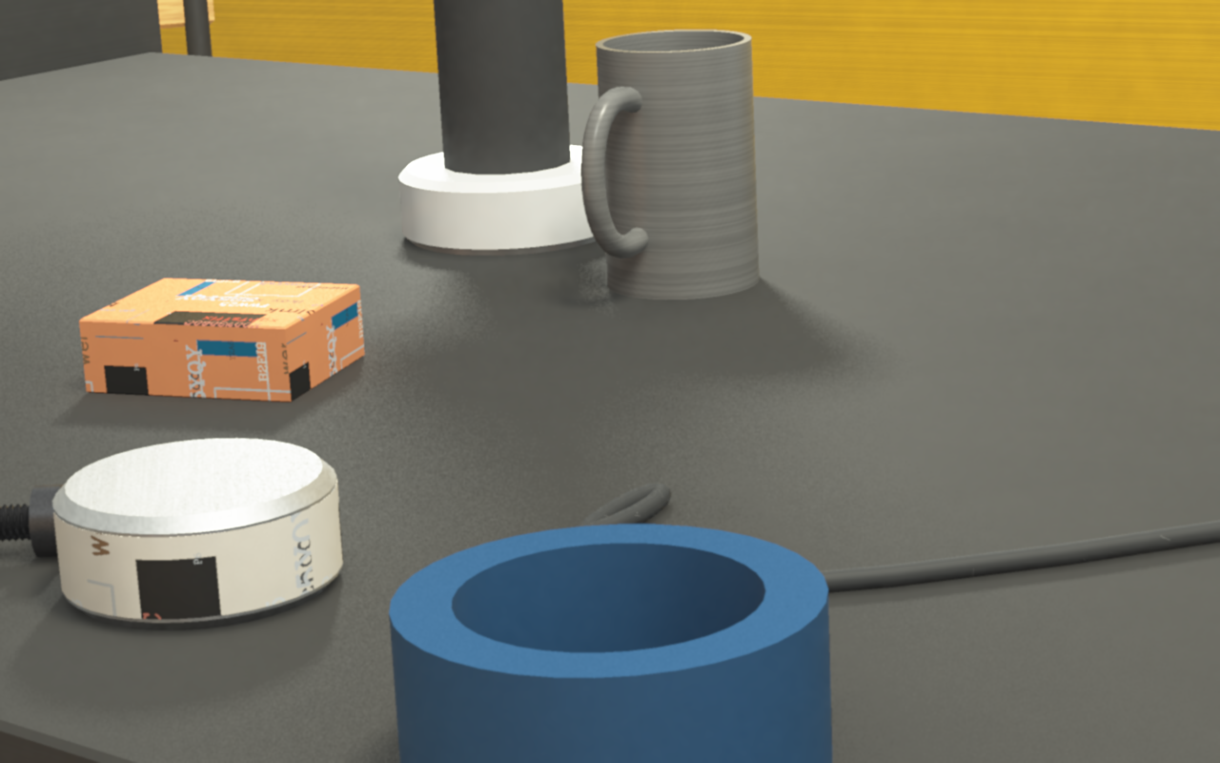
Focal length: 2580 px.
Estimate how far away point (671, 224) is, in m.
1.104
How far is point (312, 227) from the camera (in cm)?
129.6
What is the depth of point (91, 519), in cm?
74.8
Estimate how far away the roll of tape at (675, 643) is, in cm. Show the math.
Physical size ~ 10.3 cm
Opposite edges: (391, 643), (829, 643)
Apparent size = 829 - 391 = 438 px
Distance = focal length * physical size / apparent size = 2580 * 10.3 / 438 = 60.7 cm
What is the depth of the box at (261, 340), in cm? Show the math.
Physical size ~ 11.2 cm
Opposite edges: (81, 335), (363, 344)
Apparent size = sqrt((363 - 81)**2 + (344 - 335)**2) = 282 px
Distance = focal length * physical size / apparent size = 2580 * 11.2 / 282 = 102.5 cm
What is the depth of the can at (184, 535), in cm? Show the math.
Physical size ~ 8.3 cm
Opposite edges: (57, 550), (339, 518)
Apparent size = sqrt((339 - 57)**2 + (550 - 518)**2) = 284 px
Distance = focal length * physical size / apparent size = 2580 * 8.3 / 284 = 75.4 cm
